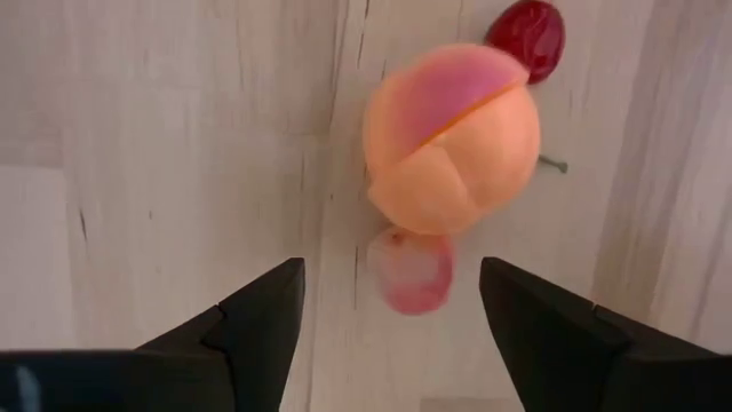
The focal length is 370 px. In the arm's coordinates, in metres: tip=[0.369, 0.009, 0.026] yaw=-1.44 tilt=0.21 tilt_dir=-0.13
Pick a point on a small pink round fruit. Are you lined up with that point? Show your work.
Small pink round fruit: at (407, 256)
Spot straight below the gripper: (391, 252)
Gap right in the picture ≈ 0.006 m
Gap up in the picture ≈ -0.002 m
Picture right, in the arm's axes = (cos(yaw), sin(yaw)) = (cos(-1.44), sin(-1.44)) = (0.130, -0.991)
Picture up, in the arm's axes = (-sin(yaw), cos(yaw)) = (0.991, 0.130)
Move = gap right × picture right + gap up × picture up = 0.006 × (0.130, -0.991) + (-0.002) × (0.991, 0.130) = (-0.001, -0.006) m
Goal = tip + move = (0.369, 0.009) + (-0.001, -0.006) = (0.368, 0.003) m
Distance to move = √((-0.001)² + (-0.006)²) = 0.006 m
Lined up (within 0.02 m)? 0.006 < 0.02, so yes
